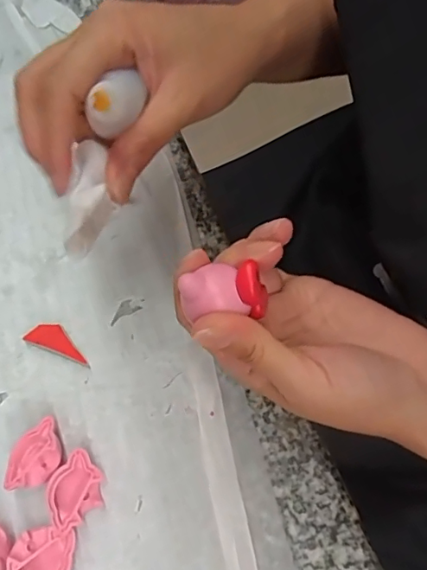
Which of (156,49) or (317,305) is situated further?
(317,305)

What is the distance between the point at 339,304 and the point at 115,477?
0.14 m

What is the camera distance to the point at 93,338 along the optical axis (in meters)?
0.28

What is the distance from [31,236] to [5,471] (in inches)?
5.24

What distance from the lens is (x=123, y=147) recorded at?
0.666 ft

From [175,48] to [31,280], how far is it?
0.15 meters

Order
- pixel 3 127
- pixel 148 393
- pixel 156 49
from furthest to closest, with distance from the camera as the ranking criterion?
pixel 3 127 → pixel 148 393 → pixel 156 49

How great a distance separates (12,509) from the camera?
0.25 meters

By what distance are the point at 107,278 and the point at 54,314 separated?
0.120ft

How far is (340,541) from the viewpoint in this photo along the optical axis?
25.0 cm

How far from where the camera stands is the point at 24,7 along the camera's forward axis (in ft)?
1.16

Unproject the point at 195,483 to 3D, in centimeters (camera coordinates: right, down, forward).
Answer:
(-1.0, 9.8, 25.3)

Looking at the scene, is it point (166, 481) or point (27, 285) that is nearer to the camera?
point (166, 481)

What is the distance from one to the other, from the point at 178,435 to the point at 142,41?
18.5cm

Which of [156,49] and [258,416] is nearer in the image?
[156,49]

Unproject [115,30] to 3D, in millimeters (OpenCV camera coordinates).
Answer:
(-38, -98, 193)

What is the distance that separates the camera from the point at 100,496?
0.810 feet

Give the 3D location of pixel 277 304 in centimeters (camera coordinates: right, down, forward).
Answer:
(3.0, 1.0, 24.9)

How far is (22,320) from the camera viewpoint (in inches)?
11.01

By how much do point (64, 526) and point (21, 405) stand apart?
66 millimetres

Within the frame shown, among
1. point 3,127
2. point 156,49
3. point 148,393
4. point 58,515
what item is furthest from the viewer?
point 3,127

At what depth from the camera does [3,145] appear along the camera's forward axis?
1.038 feet

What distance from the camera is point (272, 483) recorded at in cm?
25.8
